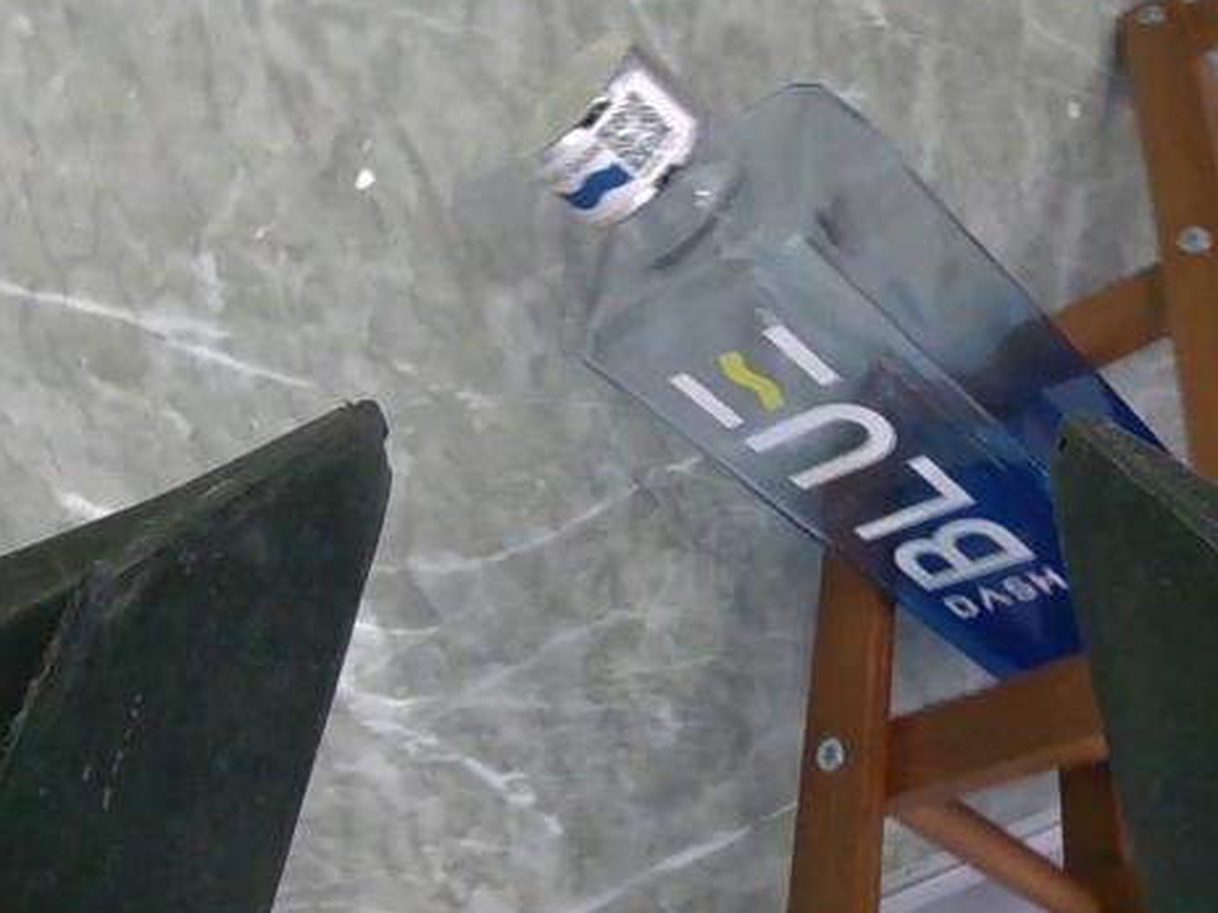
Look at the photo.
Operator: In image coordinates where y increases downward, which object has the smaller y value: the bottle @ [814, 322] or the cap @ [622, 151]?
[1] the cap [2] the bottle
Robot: 1
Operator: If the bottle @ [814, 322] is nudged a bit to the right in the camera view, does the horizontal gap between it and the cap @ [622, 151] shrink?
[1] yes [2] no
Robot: 2
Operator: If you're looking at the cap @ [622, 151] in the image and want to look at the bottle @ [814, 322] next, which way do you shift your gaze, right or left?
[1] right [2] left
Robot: 1
